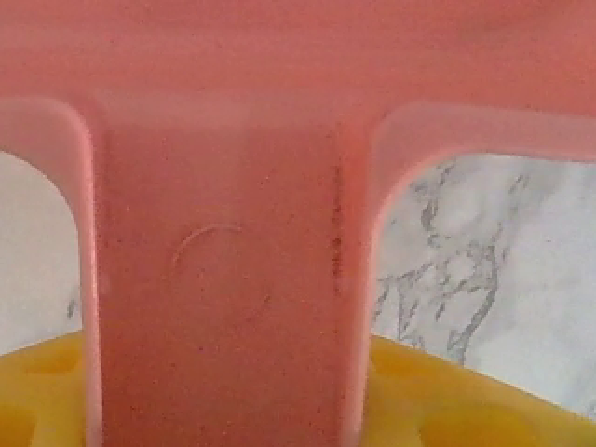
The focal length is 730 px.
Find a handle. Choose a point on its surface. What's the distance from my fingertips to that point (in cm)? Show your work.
Where the fingertips would meet: at (224, 369), depth ≈ 9.5 cm
Handle: at (226, 317), depth ≈ 6.7 cm
Ahead = object depth - fingertip depth = 6.7 - 9.5 = -2.8 cm
Right of the fingertips ≈ 0.0 cm
Down from the fingertips ≈ -1.4 cm
Distance = sqrt(ahead^2 + right^2 + down^2) = sqrt((-2.8)^2 + 0.0^2 + (-1.4)^2) = 3.1 cm
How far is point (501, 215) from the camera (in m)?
0.127
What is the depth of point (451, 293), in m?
0.134
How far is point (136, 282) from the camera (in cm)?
6.6
